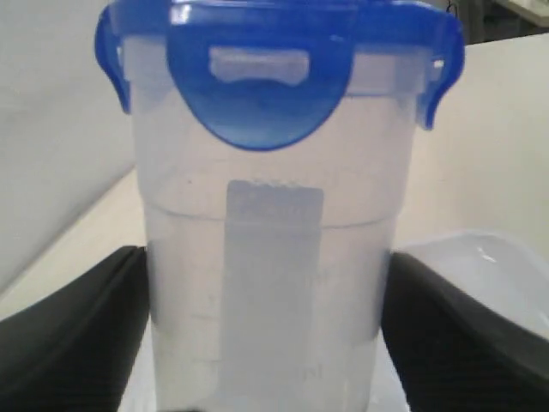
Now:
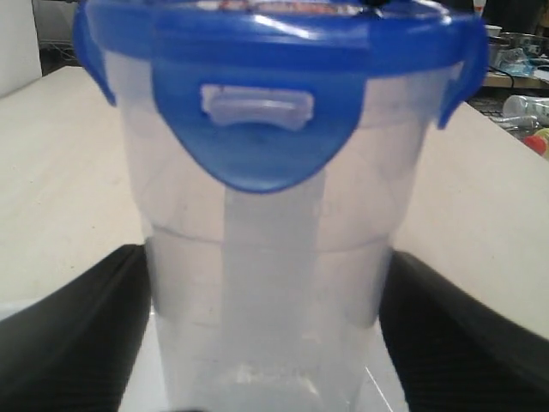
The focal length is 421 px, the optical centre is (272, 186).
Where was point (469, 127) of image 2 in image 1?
out of view
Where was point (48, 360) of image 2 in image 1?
on the gripper
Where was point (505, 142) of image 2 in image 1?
out of view
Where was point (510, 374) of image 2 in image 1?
on the gripper
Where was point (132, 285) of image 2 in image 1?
on the gripper
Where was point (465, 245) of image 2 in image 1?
out of view
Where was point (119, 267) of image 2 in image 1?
on the gripper
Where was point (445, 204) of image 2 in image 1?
out of view
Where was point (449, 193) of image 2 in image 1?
out of view
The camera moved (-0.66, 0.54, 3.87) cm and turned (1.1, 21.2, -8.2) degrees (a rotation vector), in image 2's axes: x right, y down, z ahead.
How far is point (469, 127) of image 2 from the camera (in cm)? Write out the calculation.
Match in image 1: out of view, so can't triangulate
Depth by eye ~ 54.1 cm
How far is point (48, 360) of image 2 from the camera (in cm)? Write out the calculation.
Match in image 1: it moves with the camera, so can't triangulate
Depth by eye ~ 6.6 cm
